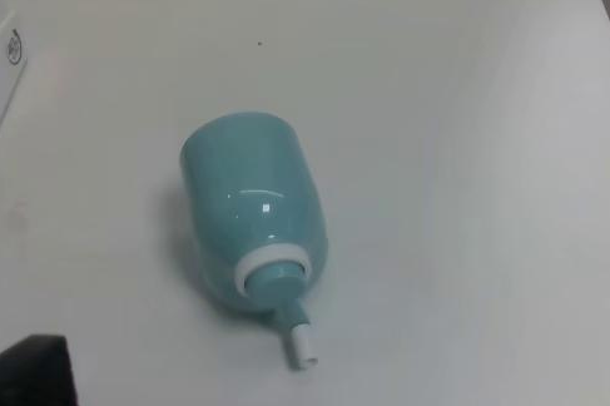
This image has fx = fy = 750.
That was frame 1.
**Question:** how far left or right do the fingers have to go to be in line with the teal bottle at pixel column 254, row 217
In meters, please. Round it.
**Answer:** Left: 0.06 meters

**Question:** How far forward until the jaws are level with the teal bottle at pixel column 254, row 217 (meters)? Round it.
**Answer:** About 0.21 meters

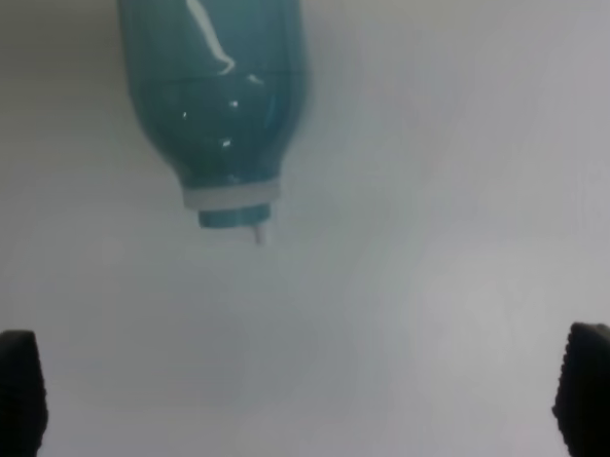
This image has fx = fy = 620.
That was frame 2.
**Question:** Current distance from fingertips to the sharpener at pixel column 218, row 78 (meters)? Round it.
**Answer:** About 0.10 meters

